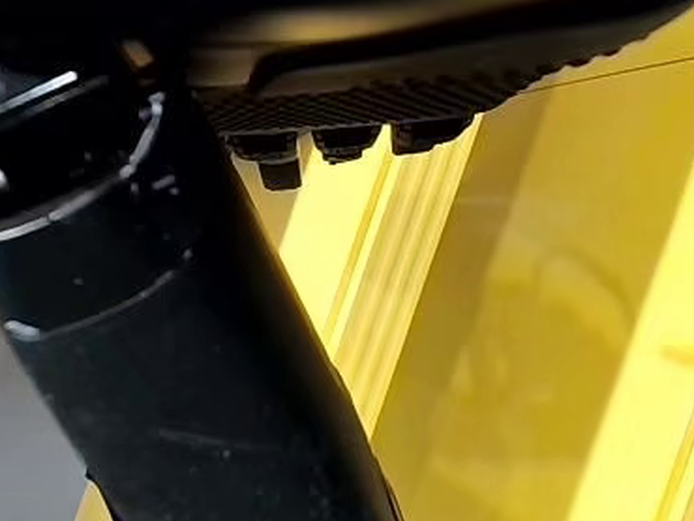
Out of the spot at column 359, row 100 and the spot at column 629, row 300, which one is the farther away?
The farther one is the spot at column 629, row 300.
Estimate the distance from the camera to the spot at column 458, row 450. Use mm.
About 670 millimeters.
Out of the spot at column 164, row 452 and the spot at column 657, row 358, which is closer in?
Going with the spot at column 164, row 452.
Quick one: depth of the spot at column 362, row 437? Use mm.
Roughly 73 millimeters.
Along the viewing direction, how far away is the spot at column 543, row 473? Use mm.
Somewhere near 576 millimeters.
